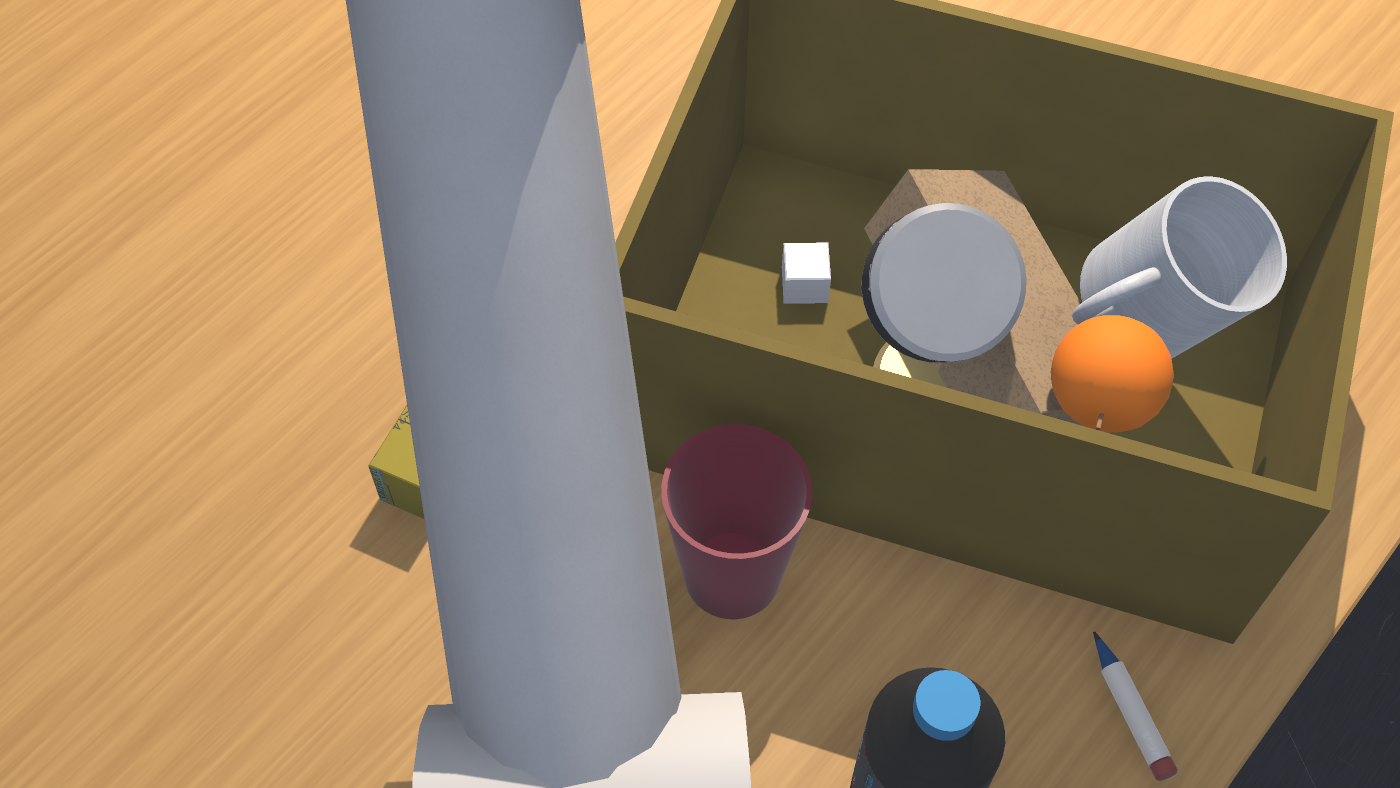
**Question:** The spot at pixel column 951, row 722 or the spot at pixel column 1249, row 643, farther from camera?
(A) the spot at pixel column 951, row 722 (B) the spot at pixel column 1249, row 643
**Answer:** B

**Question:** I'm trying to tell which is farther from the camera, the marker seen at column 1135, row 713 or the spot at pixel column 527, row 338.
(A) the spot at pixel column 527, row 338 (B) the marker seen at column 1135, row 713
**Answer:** B

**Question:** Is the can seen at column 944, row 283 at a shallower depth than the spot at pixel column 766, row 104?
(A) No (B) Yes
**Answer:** B

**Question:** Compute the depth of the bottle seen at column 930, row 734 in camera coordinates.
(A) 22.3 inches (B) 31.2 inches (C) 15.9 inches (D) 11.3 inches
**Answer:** B

